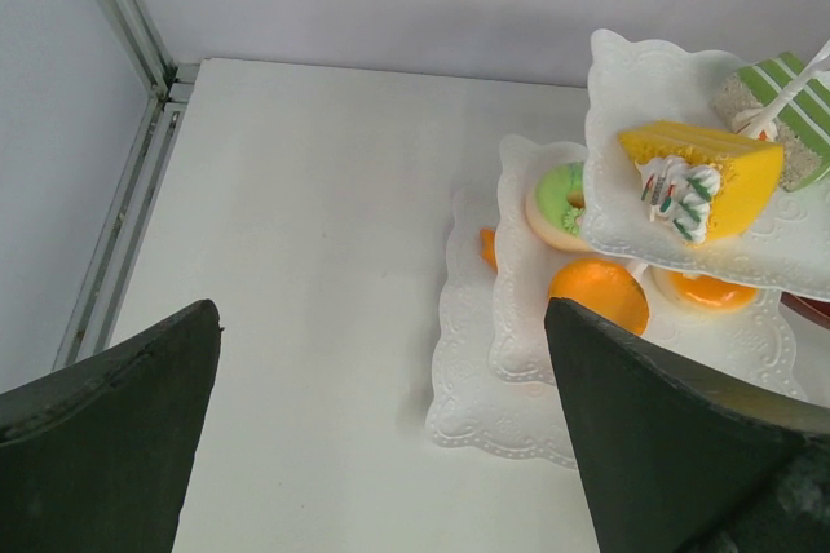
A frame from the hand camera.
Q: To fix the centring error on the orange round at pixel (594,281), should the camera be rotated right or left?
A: right
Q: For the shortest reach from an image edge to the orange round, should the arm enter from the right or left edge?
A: right
